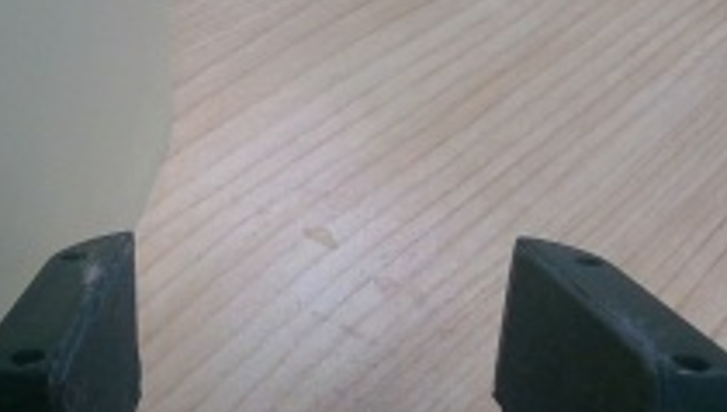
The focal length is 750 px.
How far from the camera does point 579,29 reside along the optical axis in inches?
8.08

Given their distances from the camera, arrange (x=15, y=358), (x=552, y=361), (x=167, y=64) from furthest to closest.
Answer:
1. (x=167, y=64)
2. (x=552, y=361)
3. (x=15, y=358)

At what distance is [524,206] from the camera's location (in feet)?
0.540

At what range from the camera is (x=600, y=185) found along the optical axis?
0.171 metres

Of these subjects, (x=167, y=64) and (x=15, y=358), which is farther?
(x=167, y=64)

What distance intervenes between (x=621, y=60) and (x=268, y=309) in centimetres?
11.3

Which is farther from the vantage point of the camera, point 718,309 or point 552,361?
point 718,309

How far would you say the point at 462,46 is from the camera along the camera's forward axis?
0.643 ft

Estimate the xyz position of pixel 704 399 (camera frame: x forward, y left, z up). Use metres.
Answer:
(0.074, -0.031, -0.018)

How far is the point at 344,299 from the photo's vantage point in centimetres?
14.4

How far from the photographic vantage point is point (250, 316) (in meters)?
0.139

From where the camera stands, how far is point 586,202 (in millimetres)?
168

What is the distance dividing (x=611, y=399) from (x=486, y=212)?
0.084 meters

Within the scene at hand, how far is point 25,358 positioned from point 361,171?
0.107m

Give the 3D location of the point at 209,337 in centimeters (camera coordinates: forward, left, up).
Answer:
(13.5, 2.9, -2.4)

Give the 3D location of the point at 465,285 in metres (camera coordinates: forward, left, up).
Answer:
(0.150, -0.019, -0.016)

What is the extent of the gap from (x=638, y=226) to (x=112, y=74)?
11.0 cm

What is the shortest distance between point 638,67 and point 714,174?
3.5 cm

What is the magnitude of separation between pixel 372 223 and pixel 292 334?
0.031 metres

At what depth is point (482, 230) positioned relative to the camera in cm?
15.9

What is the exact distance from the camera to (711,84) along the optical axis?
0.197 m

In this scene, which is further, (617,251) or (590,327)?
(617,251)

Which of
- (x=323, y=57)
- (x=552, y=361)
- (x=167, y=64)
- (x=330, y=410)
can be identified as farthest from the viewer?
(x=323, y=57)
